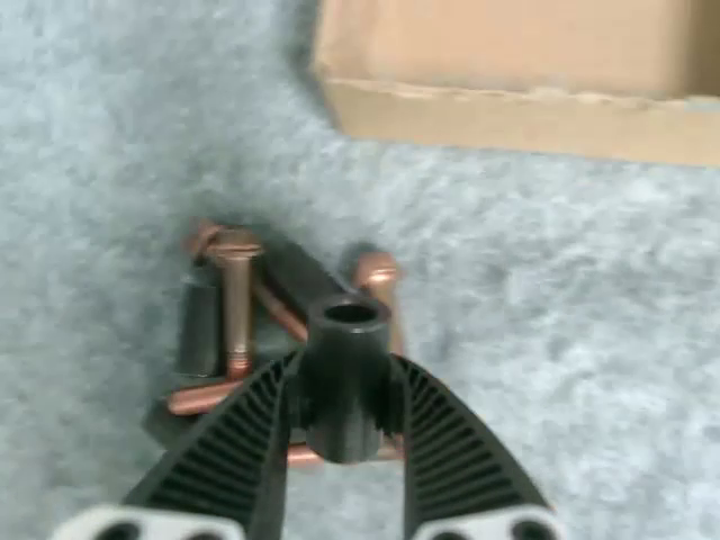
How far does the spot at x=636, y=429 lie from the point of view of this shot? Report lengths in m.
0.179 m
Tell me the distance from the camera to the sleeve at pixel x=197, y=326. Report lengths in m.
0.195 m
Tell me the distance between the spot at x=281, y=478 and the bolt at pixel x=234, y=305. Report lengths in m.
0.105 m
